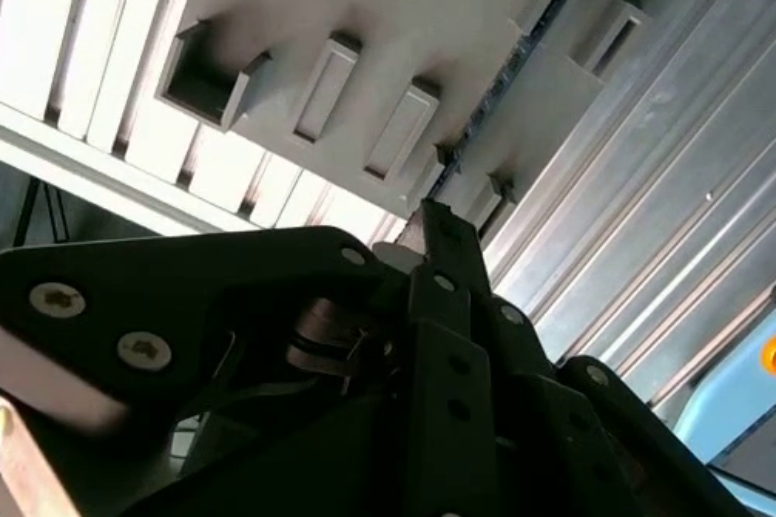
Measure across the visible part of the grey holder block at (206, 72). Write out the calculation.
Real size ≈ 3.9 cm
Endpoints: (169, 52), (245, 93)
Size in pixels = √((245 − 169)² + (93 − 52)²) = 86 px
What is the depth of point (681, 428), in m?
0.42
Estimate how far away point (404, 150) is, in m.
0.33
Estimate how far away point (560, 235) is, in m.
0.38
